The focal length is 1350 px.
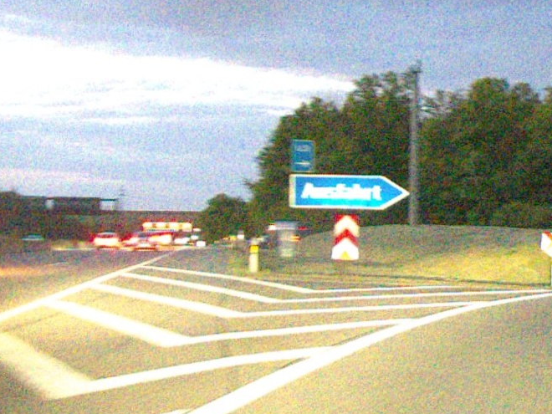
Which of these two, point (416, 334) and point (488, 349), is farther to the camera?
point (416, 334)

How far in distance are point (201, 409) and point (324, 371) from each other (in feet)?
10.0

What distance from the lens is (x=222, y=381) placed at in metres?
13.0

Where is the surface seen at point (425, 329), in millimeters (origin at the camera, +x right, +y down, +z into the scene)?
(2221, 1748, 20227)

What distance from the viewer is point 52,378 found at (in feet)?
44.4

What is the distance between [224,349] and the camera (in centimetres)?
1607

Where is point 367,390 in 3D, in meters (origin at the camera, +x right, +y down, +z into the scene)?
(0.85, 1.63, 12.60)

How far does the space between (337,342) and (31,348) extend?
3669 millimetres

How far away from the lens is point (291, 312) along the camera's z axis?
75.5 feet

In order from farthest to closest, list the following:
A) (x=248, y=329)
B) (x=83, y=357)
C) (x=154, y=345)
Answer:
(x=248, y=329) → (x=154, y=345) → (x=83, y=357)

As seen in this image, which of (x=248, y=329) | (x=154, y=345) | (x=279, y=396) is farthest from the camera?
(x=248, y=329)

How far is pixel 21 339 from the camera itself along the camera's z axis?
18024mm

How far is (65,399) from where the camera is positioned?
12076 millimetres

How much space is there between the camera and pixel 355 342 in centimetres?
1734

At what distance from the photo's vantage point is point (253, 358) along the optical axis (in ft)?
49.0

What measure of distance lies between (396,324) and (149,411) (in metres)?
10.0

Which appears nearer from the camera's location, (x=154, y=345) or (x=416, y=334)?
(x=154, y=345)

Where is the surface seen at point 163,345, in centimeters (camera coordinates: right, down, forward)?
(-132, 158, 1664)

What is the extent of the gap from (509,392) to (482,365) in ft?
8.39

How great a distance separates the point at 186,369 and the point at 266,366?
2.78 ft

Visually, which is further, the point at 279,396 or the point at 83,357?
the point at 83,357

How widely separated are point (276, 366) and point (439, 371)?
5.69 feet

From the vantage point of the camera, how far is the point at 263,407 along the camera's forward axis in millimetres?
11169
